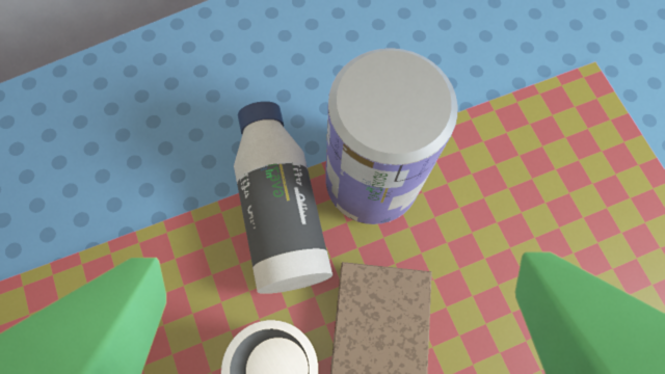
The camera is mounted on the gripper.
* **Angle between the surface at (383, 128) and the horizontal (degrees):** 0
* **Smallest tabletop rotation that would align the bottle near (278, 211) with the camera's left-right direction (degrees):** 77
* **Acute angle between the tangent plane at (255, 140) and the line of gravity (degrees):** 60
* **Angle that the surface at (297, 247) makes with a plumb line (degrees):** 75
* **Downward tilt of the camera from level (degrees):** 71
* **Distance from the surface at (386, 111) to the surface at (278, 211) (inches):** 4
